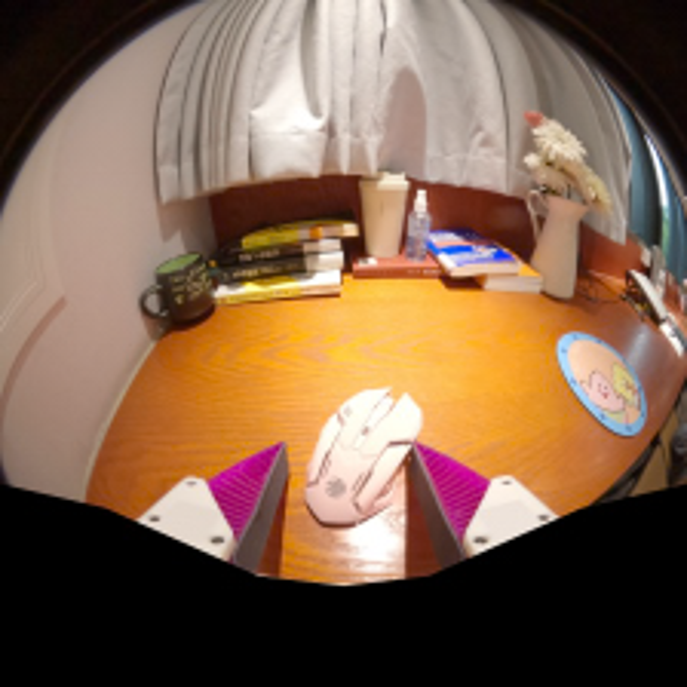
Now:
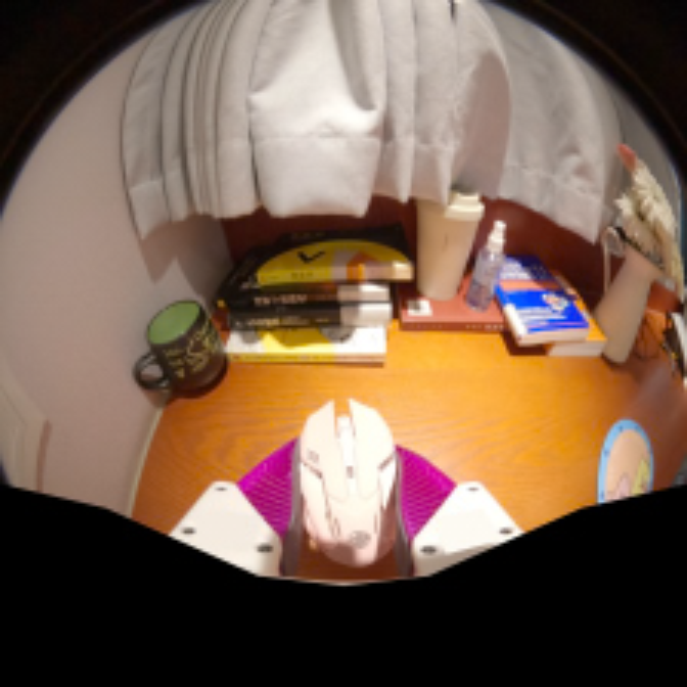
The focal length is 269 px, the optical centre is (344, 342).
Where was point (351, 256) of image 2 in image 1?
[312, 224]
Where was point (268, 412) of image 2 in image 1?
[247, 328]
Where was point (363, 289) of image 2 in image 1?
[321, 243]
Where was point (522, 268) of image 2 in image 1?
[456, 235]
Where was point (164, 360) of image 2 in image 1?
[167, 288]
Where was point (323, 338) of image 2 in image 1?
[292, 280]
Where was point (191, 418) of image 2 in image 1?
[182, 342]
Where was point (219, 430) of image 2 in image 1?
[205, 345]
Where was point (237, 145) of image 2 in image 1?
[241, 139]
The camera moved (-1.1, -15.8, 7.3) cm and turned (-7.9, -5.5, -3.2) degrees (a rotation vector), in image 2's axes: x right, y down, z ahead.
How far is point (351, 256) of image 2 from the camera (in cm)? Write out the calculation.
Match in image 1: (312, 224)
Lens distortion: too large to triangulate
Estimated depth ~ 34.8 cm
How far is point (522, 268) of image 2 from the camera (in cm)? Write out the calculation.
Match in image 1: (456, 235)
Lens distortion: too large to triangulate
Estimated depth ~ 39.1 cm
